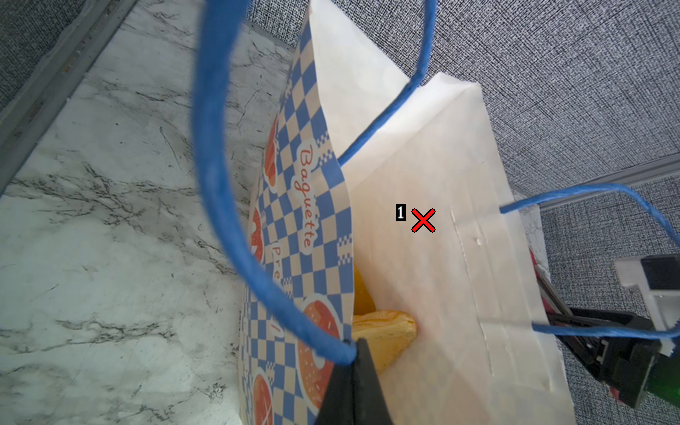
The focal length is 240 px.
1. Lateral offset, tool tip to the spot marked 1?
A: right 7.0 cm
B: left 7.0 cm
A
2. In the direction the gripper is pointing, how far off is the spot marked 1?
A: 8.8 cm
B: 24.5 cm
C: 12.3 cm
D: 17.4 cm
C
